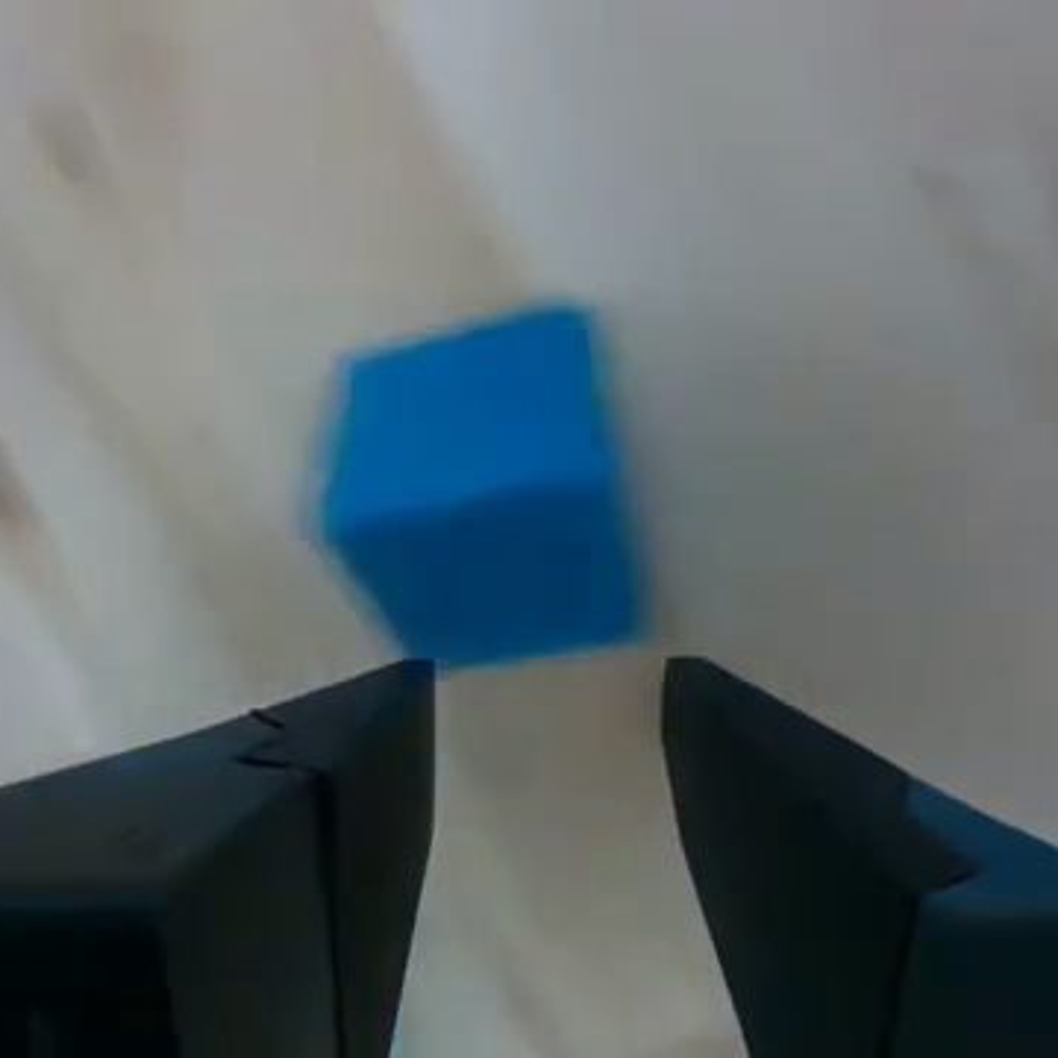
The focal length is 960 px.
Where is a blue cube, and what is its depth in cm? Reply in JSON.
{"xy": [471, 509], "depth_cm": 9.5}
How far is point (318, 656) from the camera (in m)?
0.125
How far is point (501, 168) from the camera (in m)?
0.113
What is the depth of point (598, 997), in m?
0.118
